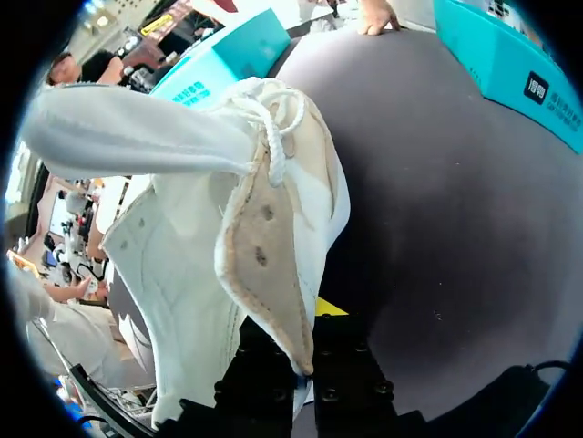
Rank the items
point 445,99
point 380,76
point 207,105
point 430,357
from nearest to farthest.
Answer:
point 430,357, point 445,99, point 380,76, point 207,105

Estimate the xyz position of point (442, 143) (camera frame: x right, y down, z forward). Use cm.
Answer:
(15.2, -8.9, 15.8)

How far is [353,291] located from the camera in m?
0.156

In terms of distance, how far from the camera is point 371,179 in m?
0.177

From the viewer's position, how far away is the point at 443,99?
0.168 m

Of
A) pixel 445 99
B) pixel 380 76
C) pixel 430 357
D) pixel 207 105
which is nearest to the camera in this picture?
pixel 430 357

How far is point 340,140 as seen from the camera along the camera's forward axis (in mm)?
203

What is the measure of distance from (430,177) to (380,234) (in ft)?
0.259

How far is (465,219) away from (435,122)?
12.2 cm

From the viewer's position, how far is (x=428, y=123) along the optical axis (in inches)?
6.65

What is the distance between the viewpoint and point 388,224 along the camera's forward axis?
0.527 ft

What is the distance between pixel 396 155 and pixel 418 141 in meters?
0.035

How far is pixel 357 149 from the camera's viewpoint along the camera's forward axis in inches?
7.56

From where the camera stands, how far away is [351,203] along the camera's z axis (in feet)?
0.587

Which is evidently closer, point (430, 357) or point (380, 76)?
point (430, 357)

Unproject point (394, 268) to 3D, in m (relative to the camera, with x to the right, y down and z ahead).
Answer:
(0.078, 0.038, 0.149)

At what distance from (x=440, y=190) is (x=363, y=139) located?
10.0cm

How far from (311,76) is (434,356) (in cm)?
42.0

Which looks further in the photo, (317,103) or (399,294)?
(317,103)

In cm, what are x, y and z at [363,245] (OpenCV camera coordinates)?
(5.3, 1.8, 16.4)

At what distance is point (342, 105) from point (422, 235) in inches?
7.51

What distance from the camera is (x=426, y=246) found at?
0.142 m

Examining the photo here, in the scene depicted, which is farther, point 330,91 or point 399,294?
point 330,91
